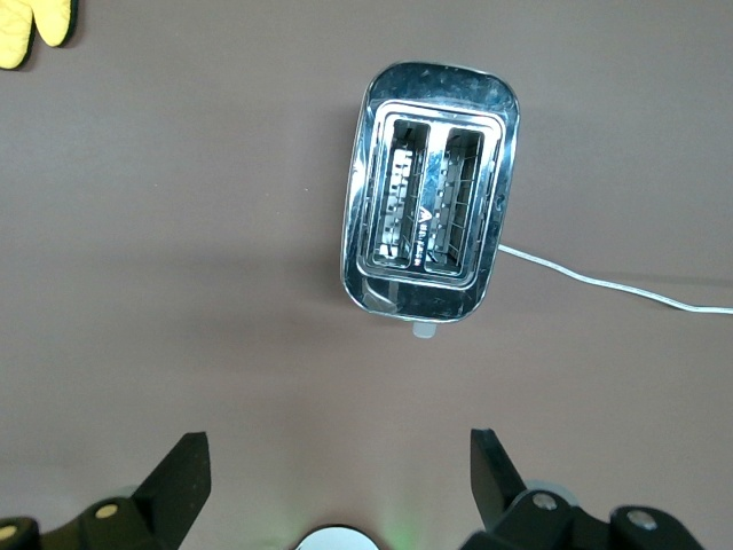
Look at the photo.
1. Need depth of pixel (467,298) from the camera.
about 44 centimeters
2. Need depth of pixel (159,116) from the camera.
about 59 centimeters
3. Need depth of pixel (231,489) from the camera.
about 69 centimeters
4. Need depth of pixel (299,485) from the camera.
about 69 centimeters
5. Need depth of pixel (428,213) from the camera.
about 43 centimeters
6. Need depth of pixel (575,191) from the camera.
about 59 centimeters
